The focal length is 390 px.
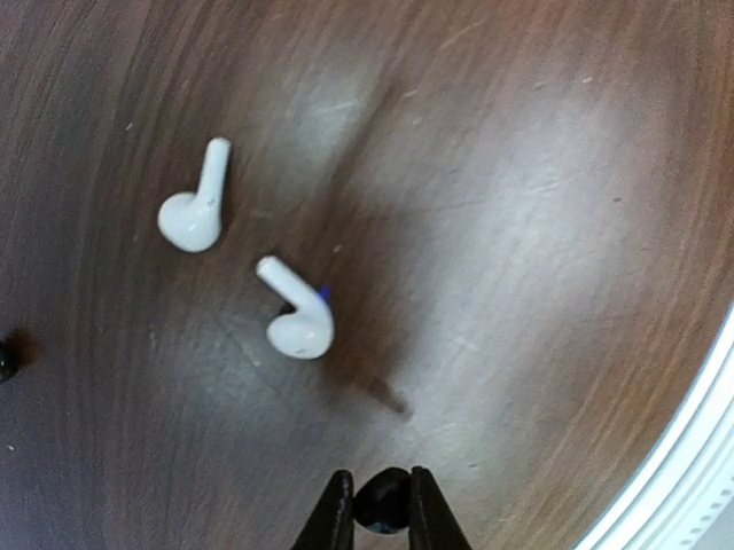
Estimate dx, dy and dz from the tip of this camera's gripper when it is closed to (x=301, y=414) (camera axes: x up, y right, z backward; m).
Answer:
(0.010, -0.027, -0.031)

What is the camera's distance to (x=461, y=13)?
0.315ft

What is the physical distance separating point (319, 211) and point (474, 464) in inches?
4.18

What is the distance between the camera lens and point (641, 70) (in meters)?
0.101

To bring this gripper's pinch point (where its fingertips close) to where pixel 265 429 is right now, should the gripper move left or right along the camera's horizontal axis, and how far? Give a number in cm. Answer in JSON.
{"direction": "left", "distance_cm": 4.0}

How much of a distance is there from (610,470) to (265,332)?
158 mm

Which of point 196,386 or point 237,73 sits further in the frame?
point 196,386

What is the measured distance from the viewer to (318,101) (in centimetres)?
10.1

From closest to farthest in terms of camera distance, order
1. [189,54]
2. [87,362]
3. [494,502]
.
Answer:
1. [189,54]
2. [87,362]
3. [494,502]

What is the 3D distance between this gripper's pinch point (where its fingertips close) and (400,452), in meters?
0.037

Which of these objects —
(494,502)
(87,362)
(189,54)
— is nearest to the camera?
(189,54)

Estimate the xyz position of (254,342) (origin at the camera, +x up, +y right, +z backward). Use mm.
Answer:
(-17, -39, -117)

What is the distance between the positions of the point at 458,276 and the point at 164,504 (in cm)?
15.3

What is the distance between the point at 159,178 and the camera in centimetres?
10.3

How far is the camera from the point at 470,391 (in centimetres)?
12.5

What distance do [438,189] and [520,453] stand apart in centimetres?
10.2

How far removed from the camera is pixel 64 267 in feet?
0.352

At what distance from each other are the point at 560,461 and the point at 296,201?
0.460ft

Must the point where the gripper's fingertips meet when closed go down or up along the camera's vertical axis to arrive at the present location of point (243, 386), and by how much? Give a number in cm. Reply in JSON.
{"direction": "up", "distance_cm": 2.0}

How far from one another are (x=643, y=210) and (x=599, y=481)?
12.0 cm

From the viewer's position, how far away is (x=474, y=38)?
98 millimetres

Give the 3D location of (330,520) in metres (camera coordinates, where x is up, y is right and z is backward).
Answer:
(-0.047, -0.009, -0.068)

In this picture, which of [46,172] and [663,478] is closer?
[46,172]

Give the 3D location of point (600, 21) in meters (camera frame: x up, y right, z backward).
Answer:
(0.092, 0.077, -0.097)

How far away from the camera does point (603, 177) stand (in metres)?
0.110

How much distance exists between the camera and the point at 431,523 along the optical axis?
67 mm
